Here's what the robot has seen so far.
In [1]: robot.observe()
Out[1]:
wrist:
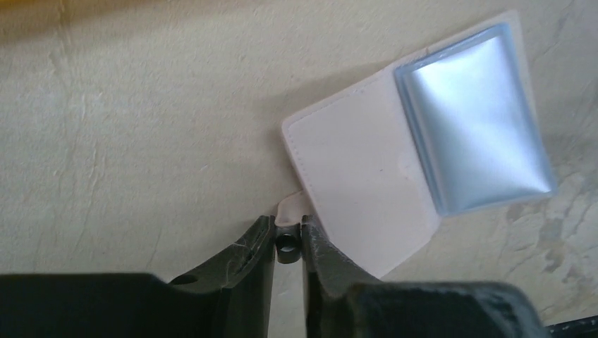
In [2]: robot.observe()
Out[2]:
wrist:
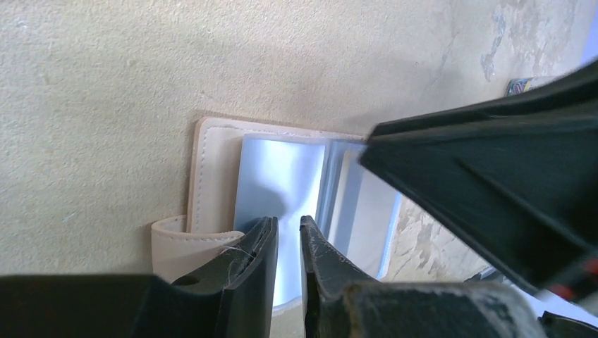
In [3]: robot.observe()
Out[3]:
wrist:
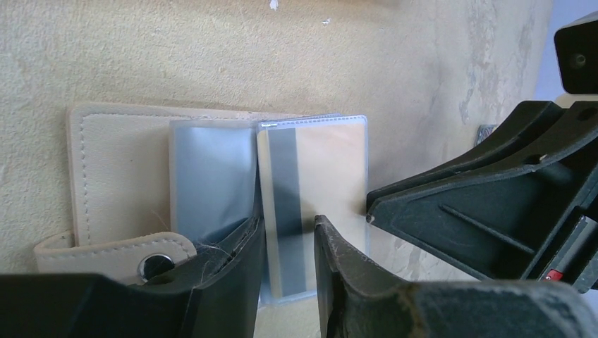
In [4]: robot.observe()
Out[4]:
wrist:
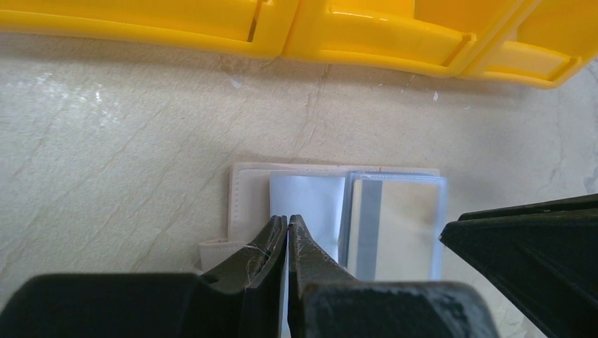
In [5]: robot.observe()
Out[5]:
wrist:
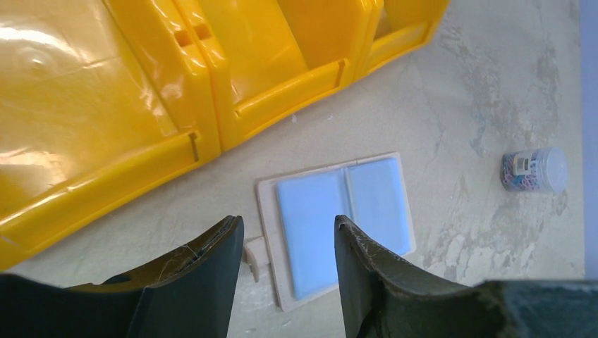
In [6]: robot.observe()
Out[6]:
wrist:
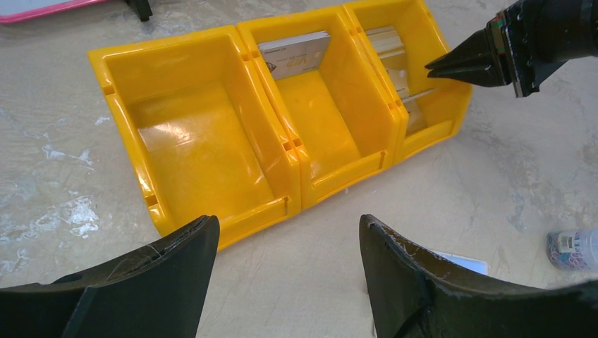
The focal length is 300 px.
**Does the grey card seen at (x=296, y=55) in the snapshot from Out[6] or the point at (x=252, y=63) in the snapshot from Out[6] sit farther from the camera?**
The grey card seen at (x=296, y=55) in the snapshot from Out[6]

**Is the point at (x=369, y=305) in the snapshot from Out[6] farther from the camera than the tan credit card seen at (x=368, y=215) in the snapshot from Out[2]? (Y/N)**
Y

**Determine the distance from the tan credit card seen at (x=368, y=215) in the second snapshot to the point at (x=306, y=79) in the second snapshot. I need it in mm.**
99 millimeters

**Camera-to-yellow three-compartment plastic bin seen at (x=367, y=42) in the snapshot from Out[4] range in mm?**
150 millimeters

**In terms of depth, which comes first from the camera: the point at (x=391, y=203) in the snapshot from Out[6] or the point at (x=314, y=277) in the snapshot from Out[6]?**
The point at (x=314, y=277) in the snapshot from Out[6]

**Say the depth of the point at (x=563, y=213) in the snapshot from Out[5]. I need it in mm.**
514 millimeters

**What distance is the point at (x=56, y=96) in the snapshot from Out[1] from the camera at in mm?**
127 millimeters

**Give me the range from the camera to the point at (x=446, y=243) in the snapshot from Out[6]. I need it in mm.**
381 millimeters

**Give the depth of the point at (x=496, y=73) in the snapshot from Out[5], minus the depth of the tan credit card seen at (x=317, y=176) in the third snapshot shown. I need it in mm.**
273 millimeters

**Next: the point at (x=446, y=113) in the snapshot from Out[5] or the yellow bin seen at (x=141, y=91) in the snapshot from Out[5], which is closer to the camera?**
The yellow bin seen at (x=141, y=91) in the snapshot from Out[5]

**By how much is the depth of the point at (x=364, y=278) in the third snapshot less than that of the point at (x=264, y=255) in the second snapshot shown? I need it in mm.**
24 millimeters

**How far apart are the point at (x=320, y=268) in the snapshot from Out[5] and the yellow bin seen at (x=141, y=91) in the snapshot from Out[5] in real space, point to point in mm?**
189 millimeters

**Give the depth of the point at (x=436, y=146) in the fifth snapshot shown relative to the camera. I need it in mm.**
346 millimeters

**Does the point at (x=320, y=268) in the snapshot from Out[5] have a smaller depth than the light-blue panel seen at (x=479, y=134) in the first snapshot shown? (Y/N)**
N

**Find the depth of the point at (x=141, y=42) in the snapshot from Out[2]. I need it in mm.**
103 millimeters

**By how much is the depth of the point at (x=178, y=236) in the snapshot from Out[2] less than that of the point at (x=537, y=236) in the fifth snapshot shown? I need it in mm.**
347 millimeters

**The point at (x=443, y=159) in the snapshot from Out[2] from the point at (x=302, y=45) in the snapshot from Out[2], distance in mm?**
83 millimeters

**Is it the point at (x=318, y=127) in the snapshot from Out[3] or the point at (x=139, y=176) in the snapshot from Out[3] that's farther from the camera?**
The point at (x=318, y=127) in the snapshot from Out[3]

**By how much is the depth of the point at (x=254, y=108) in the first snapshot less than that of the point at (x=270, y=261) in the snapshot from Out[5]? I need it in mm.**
85 millimeters

